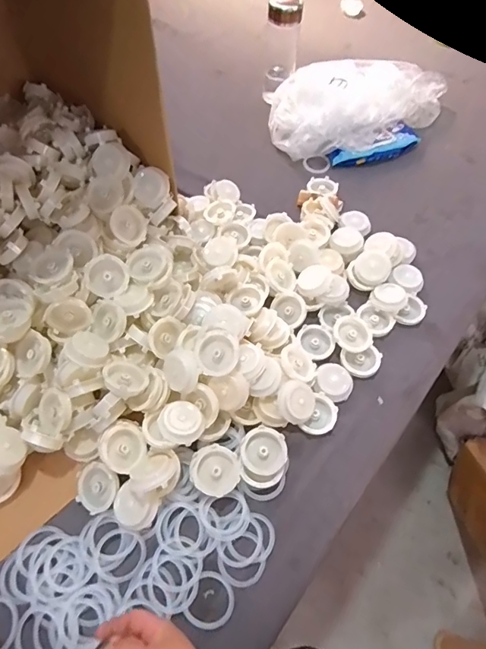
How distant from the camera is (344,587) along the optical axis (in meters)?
1.16

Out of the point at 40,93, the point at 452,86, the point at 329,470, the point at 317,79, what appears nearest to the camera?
the point at 329,470

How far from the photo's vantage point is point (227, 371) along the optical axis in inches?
21.79

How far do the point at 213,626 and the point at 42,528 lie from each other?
233 mm

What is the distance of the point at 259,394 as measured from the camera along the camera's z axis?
585 mm

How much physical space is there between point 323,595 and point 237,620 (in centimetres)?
82.8

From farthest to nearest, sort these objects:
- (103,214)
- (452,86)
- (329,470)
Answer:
(452,86) > (103,214) > (329,470)

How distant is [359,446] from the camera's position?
0.59m

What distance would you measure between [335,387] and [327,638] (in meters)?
0.88

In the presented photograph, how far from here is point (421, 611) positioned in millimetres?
1118

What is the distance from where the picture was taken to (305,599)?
1.20 m

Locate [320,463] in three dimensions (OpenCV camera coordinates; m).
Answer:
(0.104, 0.187, 0.580)

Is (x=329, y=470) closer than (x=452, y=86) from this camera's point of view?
Yes

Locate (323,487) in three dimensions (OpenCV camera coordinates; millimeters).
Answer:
(105, 213, 564)

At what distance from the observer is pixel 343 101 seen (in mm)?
914

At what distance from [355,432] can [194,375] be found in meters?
0.24

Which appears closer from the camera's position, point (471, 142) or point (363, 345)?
point (363, 345)

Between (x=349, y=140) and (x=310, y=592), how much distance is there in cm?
115.9

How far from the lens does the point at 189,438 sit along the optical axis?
1.784 ft

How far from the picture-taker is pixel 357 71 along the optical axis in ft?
3.19

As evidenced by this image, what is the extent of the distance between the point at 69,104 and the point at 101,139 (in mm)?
178

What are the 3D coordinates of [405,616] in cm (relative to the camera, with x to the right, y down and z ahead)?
(41.6, 74.6, 110.3)

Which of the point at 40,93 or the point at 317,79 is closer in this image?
the point at 40,93
